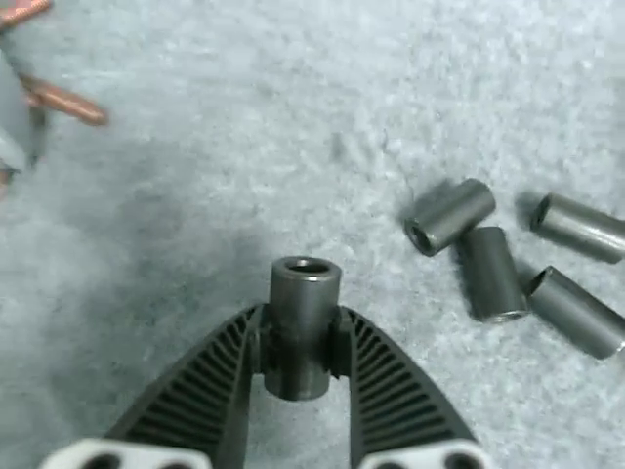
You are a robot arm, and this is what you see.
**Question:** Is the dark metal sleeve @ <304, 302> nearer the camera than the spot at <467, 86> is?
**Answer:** yes

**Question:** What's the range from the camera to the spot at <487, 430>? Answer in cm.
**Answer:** 15.3 centimetres

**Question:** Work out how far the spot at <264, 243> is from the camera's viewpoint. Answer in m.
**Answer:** 0.179 metres

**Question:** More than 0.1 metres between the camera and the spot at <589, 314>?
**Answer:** yes

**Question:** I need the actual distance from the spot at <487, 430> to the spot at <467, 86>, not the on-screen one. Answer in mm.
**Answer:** 157 millimetres

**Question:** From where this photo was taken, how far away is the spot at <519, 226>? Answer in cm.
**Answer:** 18.7 centimetres

